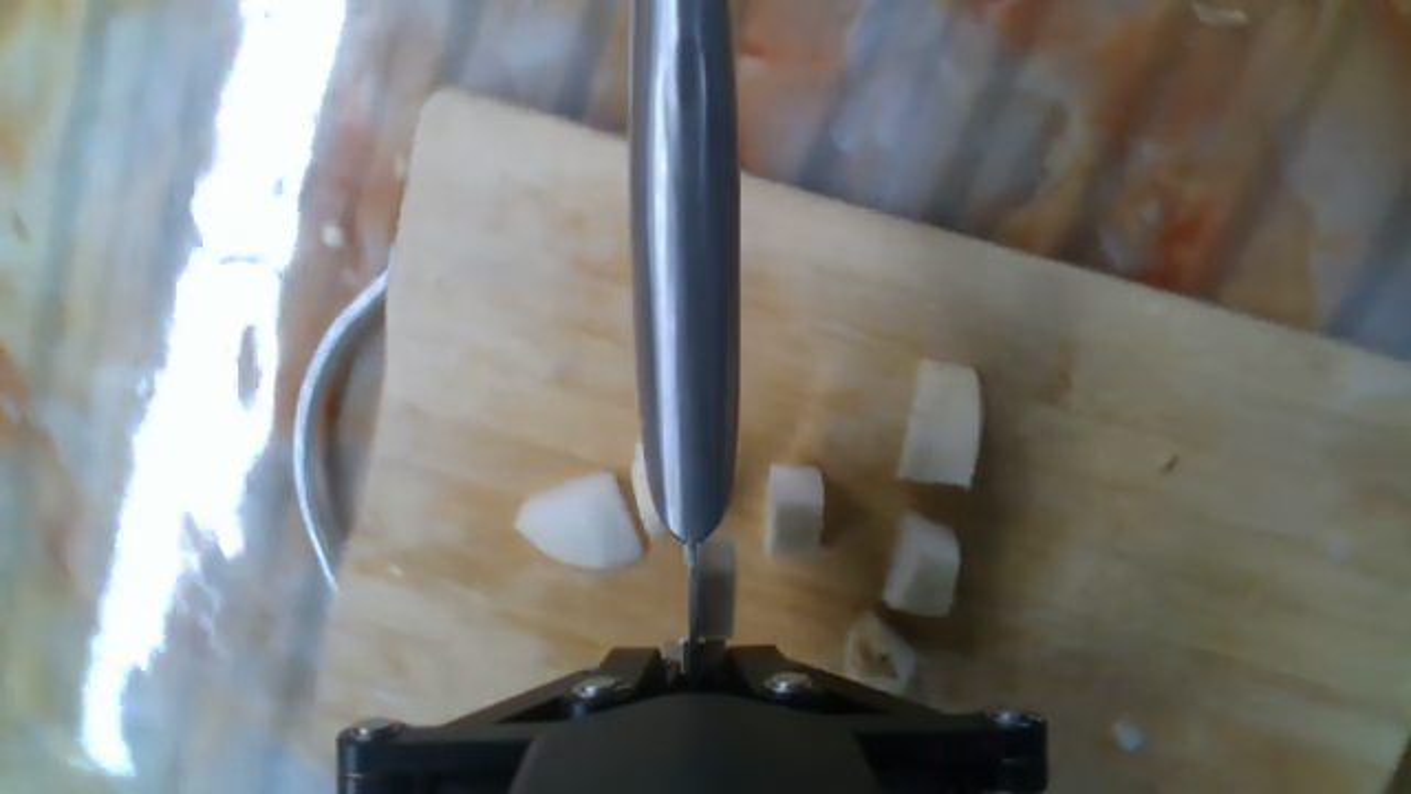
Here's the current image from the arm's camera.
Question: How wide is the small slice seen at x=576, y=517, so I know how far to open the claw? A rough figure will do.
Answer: Roughly 3 cm.

